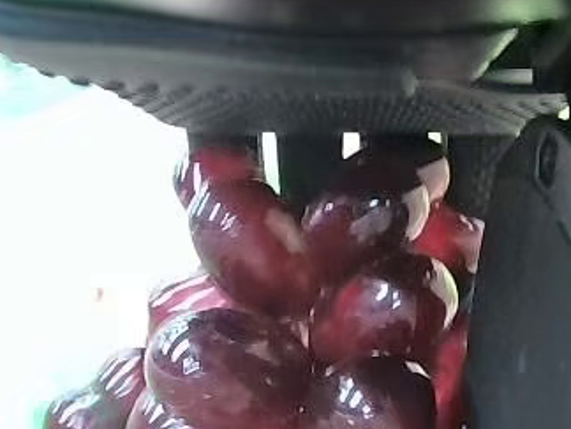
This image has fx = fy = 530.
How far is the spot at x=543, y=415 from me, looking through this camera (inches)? 2.4
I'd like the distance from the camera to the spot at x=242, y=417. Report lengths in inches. 3.2
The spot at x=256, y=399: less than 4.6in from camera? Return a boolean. True
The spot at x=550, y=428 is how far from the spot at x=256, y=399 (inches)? 1.7
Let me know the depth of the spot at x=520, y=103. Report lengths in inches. 3.0
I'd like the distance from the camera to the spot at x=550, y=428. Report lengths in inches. 2.3
